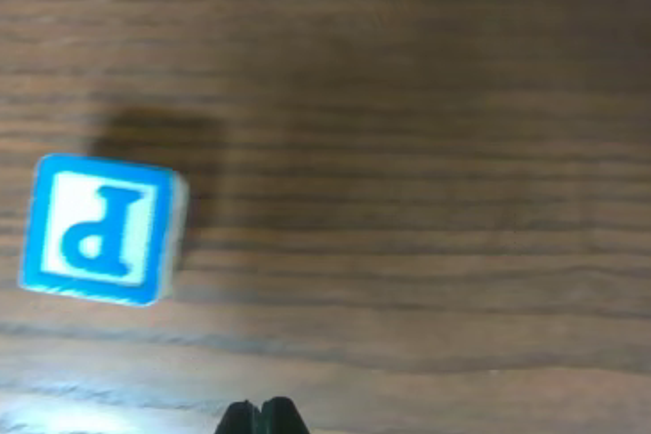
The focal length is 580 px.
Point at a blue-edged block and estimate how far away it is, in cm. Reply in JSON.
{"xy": [109, 205], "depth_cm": 12.4}
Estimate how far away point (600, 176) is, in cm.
15.8
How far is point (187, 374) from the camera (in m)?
0.155
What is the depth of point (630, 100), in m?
0.158
